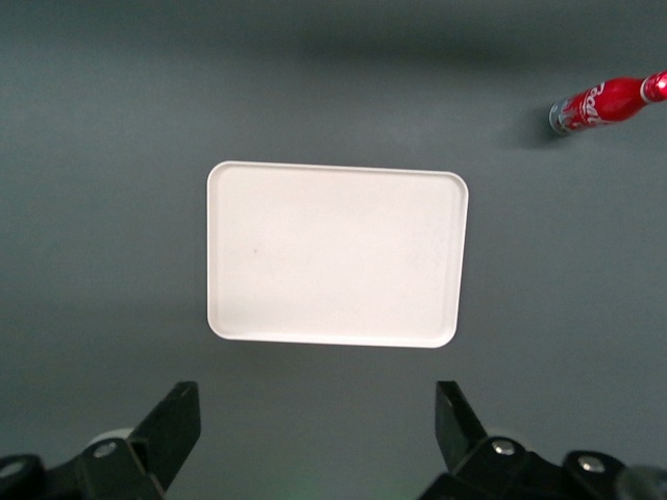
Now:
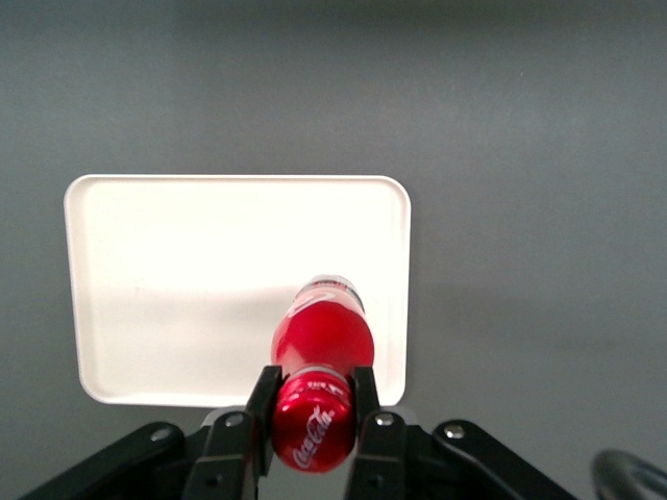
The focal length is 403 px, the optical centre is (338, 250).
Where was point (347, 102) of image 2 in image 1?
[423, 119]
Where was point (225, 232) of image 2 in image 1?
[327, 210]
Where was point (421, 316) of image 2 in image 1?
[467, 277]
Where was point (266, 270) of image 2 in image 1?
[356, 240]
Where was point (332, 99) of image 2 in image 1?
[413, 117]
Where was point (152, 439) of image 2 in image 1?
on the gripper
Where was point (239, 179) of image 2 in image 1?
[340, 171]
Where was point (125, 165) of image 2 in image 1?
[253, 156]
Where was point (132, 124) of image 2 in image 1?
[261, 126]
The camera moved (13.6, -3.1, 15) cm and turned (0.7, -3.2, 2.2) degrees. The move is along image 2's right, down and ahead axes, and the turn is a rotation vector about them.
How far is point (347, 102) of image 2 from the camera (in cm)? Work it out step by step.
Same point in image 1: (423, 119)
Lens distortion: small
Without the rotation = (423, 119) rotated by (-0.7, 3.2, -2.2) degrees = (441, 119)
Shift in x = 441 - 347 = 94 px
Pixels from centre = 441 - 338 = 103 px
Depth = (focal length × move right - pixels from centre × move ahead) / shift = (403 × 13.6 - 103 × 15) / 94 = (5480.8 - 1545) / 94 = 3935.8 / 94 = 41.9 cm
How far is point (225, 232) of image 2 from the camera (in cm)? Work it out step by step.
Same point in image 1: (327, 210)
Lens distortion: small
Without the rotation = (327, 210) rotated by (-0.7, 3.2, -2.2) degrees = (348, 215)
Shift in x = 348 - 225 = 123 px
Pixels from centre = 348 - 338 = 10 px
Depth = (focal length × move right - pixels from centre × move ahead) / shift = (403 × 13.6 - 10 × 15) / 123 = (5480.8 - 150) / 123 = 5330.8 / 123 = 43.3 cm
